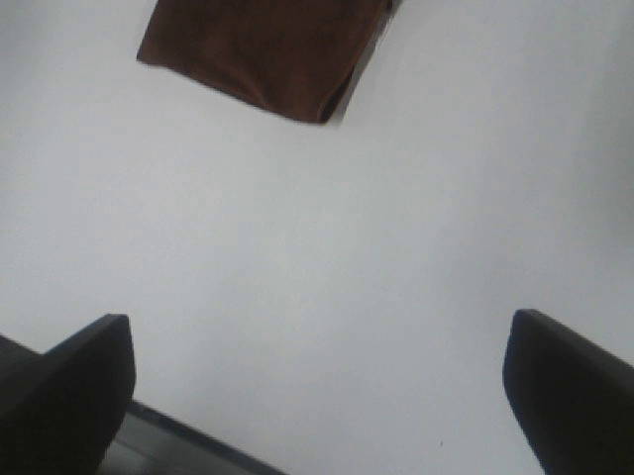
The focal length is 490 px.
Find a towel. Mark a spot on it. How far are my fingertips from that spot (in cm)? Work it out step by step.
Where the fingertips would meet: at (318, 349), depth ≈ 12.0 cm
Towel: at (262, 50), depth ≈ 37.3 cm
Ahead = object depth - fingertip depth = 37.3 - 12.0 = 25.3 cm
Right of the fingertips ≈ -4.2 cm
Down from the fingertips ≈ -15.9 cm
Distance = √(ahead² + right² + down²) = √(25.3² + (-4.2)² + (-15.9)²) = 30.2 cm
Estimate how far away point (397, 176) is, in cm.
35.7
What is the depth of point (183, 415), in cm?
40.7
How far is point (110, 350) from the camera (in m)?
0.11
